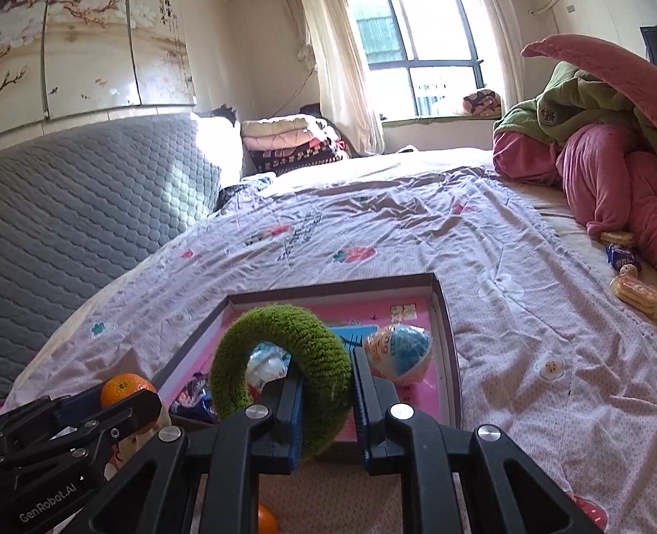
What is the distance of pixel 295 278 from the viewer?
0.475 metres

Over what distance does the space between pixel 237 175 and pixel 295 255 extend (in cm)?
123.6

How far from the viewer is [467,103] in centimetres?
222.4

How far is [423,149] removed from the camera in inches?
99.44

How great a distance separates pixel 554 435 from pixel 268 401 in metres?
0.212

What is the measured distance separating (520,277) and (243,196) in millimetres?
981

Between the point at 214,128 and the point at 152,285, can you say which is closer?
the point at 152,285

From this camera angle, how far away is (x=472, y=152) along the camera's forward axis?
123.4 cm

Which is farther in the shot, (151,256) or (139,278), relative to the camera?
(151,256)

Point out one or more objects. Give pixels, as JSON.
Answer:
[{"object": "fuzzy green ring", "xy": [282, 367]}]

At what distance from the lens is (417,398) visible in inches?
8.14

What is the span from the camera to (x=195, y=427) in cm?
19.4

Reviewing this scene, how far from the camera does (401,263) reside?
0.446m

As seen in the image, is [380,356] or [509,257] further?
[509,257]

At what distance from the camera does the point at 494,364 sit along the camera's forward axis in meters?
0.214

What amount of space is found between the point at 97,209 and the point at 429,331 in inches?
37.91

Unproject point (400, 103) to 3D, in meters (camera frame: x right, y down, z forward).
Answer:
(0.837, -1.941, 2.929)

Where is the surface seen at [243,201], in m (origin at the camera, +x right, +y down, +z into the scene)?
(-0.323, -0.249, 1.039)
